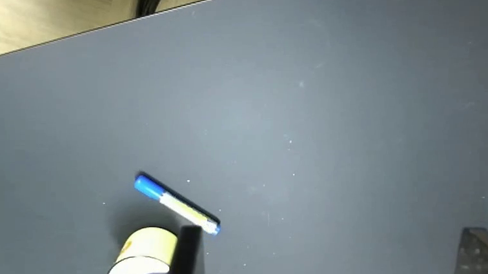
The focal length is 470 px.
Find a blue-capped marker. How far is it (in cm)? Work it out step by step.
Position in the image: (146, 185)
Opposite edges: (135, 179), (218, 232)
Size in the image = sqrt((218 - 135)^2 + (232 - 179)^2) = 98 px
Physical size: about 13.3 cm
Depth = focal length * physical size / size in the image = 470 * 13.3 / 98 = 63.8 cm
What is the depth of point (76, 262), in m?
0.684
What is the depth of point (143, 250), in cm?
59.8
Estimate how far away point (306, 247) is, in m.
0.677
